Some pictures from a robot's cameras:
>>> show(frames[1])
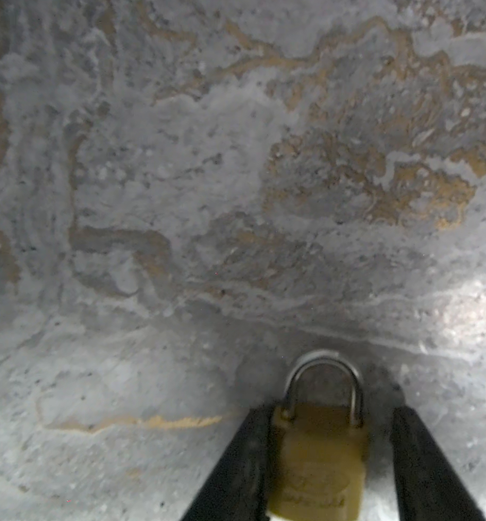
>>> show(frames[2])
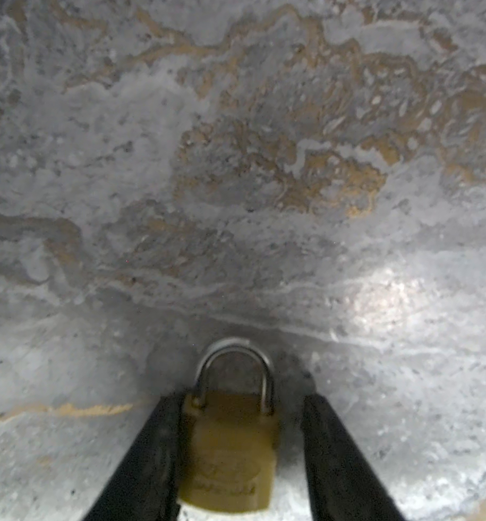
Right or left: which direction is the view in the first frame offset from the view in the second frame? left
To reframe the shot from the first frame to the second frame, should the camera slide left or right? right
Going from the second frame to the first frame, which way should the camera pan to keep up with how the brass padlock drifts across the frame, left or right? right
